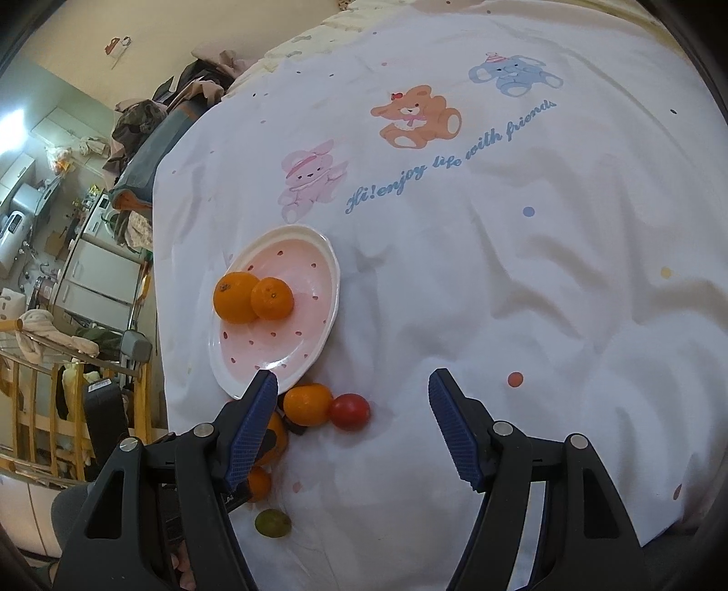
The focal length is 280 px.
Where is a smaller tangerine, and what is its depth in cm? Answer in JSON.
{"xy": [271, 298], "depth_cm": 27.4}
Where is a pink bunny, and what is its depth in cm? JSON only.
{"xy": [312, 179], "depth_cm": 35.1}
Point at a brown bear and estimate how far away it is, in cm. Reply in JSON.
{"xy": [421, 117], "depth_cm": 28.5}
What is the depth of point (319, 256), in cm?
28.7
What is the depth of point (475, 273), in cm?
20.1
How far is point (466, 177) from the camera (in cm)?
23.0
